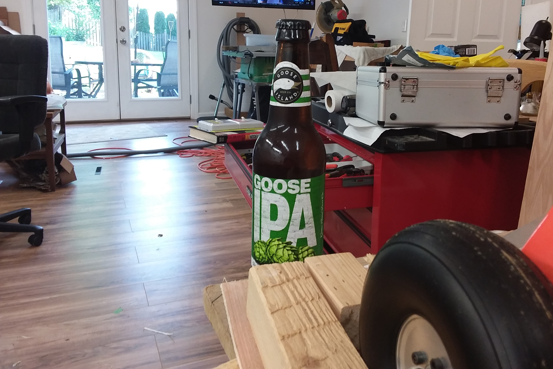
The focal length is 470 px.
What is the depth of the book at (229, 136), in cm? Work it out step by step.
Opposite edges: (189, 134), (258, 137)
Real span: about 22.2 cm
Apparent span = sqrt((258 - 189)^2 + (137 - 134)^2) = 69 px
Depth = focal length * real span / apparent span = 470 * 22.2 / 69 = 151.2 cm
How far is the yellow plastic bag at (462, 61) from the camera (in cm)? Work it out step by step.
Opposite edges: (419, 56), (499, 56)
Real span: about 21.8 cm
Apparent span = 499 - 419 = 80 px
Depth = focal length * real span / apparent span = 470 * 21.8 / 80 = 128.1 cm
